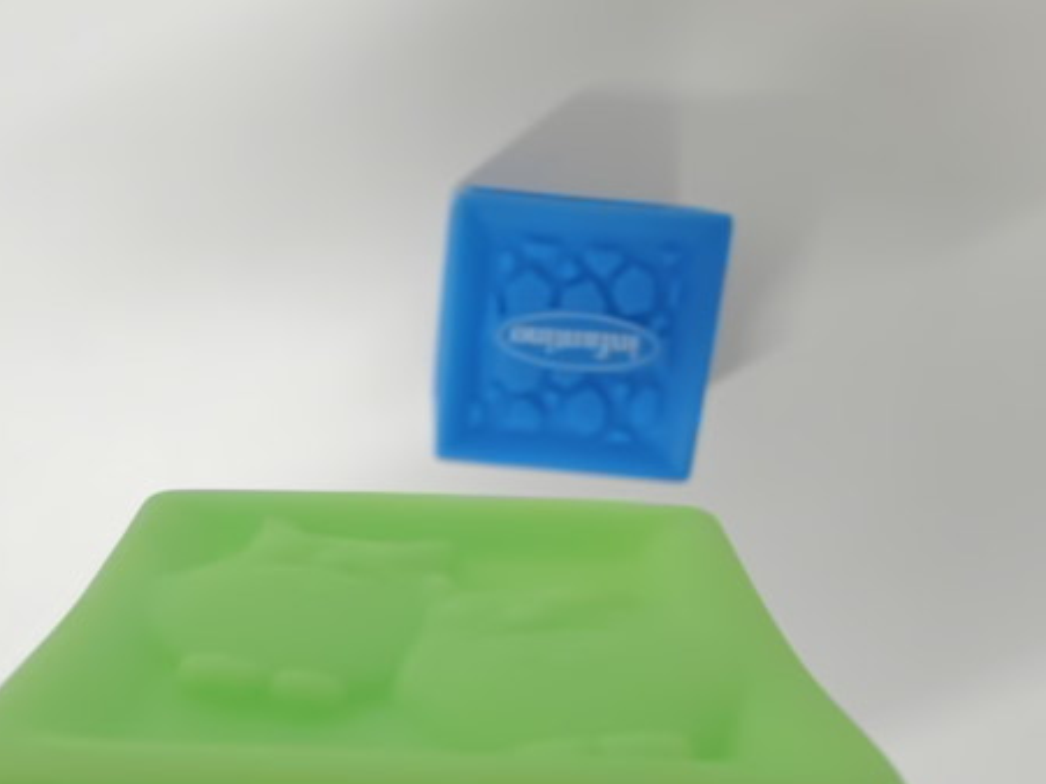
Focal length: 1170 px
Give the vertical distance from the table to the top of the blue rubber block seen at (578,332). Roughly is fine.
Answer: 2 inches.
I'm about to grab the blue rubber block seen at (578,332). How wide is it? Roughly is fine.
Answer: 2 inches.
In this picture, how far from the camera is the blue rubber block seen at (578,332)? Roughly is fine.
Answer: 9 inches.
